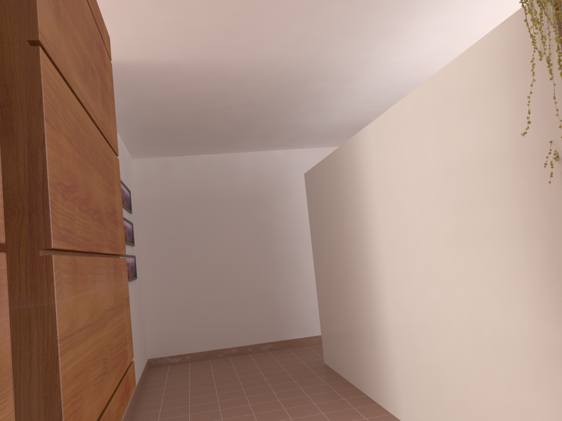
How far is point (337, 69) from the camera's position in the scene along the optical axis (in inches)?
143

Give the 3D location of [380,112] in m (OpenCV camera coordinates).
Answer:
(1.02, -1.00, 4.96)

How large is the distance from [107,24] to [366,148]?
1819mm

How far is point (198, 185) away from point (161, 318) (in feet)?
5.46

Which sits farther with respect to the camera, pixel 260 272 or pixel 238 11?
pixel 260 272

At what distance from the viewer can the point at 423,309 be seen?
9.08 feet

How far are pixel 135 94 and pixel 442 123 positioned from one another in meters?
2.36

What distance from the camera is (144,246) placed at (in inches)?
230

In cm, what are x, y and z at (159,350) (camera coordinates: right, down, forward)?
(-143, 166, 576)

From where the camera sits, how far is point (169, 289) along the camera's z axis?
5.86 m

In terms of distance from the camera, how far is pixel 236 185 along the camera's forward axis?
20.1 ft

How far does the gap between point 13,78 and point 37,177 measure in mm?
165

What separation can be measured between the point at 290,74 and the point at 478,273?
2096 millimetres

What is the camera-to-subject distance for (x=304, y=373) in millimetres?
4729

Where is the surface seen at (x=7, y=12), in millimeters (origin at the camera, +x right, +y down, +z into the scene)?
(-442, -321, 787)

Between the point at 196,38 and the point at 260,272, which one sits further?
the point at 260,272

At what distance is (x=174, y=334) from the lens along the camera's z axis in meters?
5.82

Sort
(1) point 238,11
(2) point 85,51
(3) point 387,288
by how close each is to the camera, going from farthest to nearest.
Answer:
(3) point 387,288, (1) point 238,11, (2) point 85,51

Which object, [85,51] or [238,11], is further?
[238,11]

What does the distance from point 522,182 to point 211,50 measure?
6.64 feet

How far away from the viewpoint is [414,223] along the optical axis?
2791 millimetres

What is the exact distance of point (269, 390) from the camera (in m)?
4.27

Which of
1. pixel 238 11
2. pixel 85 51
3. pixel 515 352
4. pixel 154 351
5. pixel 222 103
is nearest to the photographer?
pixel 85 51
